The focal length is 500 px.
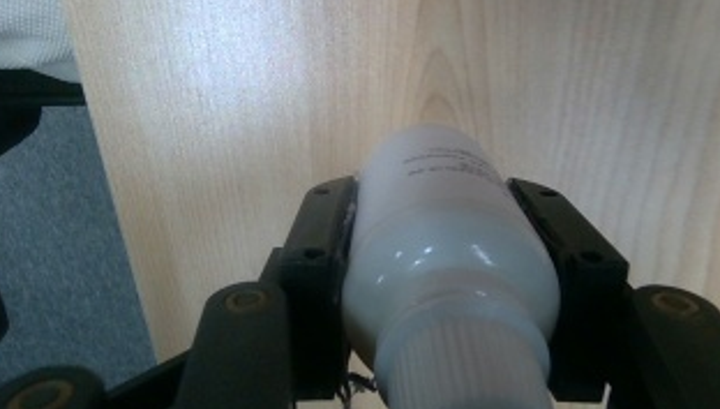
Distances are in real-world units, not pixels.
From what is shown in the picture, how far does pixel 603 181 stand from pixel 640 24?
57mm

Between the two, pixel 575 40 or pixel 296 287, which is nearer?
pixel 296 287

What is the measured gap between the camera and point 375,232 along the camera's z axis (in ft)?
0.253

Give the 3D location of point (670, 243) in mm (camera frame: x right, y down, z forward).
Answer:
(126, 16, 197)

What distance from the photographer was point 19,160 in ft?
2.746

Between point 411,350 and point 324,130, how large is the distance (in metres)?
0.129

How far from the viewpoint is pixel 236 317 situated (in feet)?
0.228

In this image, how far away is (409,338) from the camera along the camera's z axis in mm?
64

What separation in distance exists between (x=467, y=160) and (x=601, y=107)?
10.8 cm

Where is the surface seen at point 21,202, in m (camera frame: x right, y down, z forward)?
(-0.575, -0.004, 0.873)

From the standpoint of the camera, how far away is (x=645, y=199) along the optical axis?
18.9 cm

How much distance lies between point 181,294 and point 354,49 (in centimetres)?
12.6

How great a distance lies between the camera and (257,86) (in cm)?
17.7

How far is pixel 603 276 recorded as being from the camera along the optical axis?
74mm

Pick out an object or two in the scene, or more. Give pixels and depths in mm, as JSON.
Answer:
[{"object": "white bottle", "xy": [444, 269], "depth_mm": 71}]

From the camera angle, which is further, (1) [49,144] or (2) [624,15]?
(1) [49,144]

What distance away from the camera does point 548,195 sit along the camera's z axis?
0.103 metres

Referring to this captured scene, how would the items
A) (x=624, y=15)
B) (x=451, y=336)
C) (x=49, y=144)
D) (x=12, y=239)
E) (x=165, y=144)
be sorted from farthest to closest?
(x=12, y=239), (x=49, y=144), (x=165, y=144), (x=624, y=15), (x=451, y=336)
